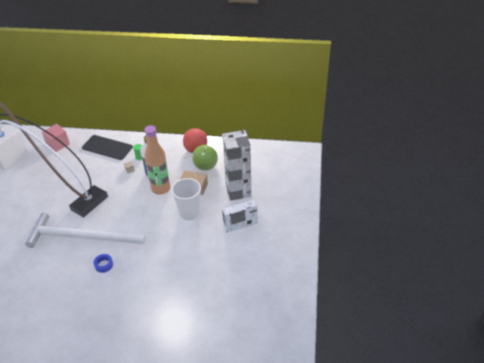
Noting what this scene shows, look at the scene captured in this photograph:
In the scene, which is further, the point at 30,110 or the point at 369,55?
the point at 369,55

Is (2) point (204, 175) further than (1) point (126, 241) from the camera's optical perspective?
Yes

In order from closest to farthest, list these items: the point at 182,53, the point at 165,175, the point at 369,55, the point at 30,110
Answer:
1. the point at 165,175
2. the point at 182,53
3. the point at 30,110
4. the point at 369,55

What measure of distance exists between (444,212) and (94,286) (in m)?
1.718

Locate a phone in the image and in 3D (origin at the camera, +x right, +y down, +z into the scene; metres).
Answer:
(107, 147), at (-0.444, -0.114, 1.824)

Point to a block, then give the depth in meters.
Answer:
[57,134], 1.800 meters

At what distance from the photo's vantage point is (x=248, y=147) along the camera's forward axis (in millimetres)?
1516

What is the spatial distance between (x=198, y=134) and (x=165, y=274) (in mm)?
495

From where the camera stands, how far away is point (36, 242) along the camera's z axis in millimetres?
1541

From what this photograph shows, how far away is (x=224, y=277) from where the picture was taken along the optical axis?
144.8cm

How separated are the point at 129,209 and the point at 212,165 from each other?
0.286m

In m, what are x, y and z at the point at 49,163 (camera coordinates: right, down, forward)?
(-0.553, -0.051, 1.584)

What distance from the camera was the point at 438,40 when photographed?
360.3 cm

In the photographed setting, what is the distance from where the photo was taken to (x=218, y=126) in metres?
2.234

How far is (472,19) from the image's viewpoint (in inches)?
149.16

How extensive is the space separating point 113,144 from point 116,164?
0.094 m

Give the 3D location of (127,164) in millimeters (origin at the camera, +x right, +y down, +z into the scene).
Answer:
(-361, -54, 1736)

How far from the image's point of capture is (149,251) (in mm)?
1517

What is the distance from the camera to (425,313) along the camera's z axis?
7.090 feet
